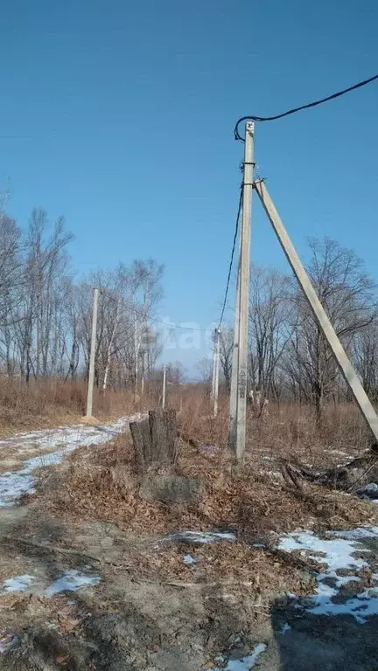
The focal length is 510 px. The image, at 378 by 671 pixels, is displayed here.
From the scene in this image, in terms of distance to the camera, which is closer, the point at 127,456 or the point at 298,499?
the point at 298,499

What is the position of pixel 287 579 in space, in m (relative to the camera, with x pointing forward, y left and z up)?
(3.92, -0.76, -1.89)

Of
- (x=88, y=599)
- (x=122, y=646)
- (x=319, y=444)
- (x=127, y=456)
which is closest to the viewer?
(x=122, y=646)

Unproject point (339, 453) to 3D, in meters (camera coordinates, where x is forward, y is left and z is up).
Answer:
(11.50, -3.42, -2.67)

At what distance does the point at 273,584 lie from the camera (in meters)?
3.82

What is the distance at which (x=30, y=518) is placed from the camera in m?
5.52

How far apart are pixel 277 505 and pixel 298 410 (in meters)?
12.8

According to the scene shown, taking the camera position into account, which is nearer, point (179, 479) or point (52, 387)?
point (179, 479)

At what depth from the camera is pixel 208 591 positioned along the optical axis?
371 centimetres

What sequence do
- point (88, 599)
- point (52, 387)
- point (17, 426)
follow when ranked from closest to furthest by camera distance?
point (88, 599) → point (17, 426) → point (52, 387)

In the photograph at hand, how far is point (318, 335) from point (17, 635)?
20.8 meters

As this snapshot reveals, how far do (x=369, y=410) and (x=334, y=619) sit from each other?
10.9 ft

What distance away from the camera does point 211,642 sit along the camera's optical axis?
3.02 meters

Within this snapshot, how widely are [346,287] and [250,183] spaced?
1835 centimetres

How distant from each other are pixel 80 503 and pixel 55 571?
6.70 ft

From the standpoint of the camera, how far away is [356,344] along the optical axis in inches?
1770

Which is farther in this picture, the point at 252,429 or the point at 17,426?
the point at 17,426

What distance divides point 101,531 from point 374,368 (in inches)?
1697

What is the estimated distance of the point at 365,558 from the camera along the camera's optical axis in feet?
14.6

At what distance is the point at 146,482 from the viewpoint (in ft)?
20.5

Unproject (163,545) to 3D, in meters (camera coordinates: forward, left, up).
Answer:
(4.73, 0.24, -1.96)

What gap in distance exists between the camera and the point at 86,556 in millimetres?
4367

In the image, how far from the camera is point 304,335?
32.9m
